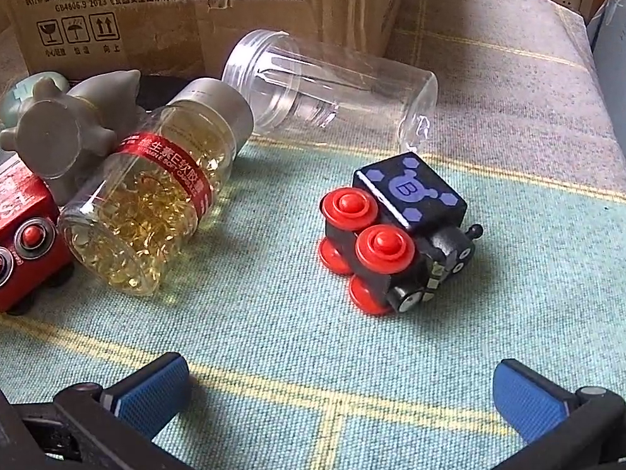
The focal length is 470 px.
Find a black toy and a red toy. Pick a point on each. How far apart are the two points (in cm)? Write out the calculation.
Black toy: at (391, 232), depth ≈ 15.4 cm
Red toy: at (9, 247), depth ≈ 15.2 cm
Offset across the image ≈ 14.7 cm
Depth offset = 15.4 - 15.2 = 0.2 cm
Distance = sqrt(offset across the image^2 + depth offset^2) = sqrt(14.7^2 + 0.2^2) = 14.7 cm
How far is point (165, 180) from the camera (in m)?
0.160
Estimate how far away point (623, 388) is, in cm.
14.9
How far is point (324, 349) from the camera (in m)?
0.160
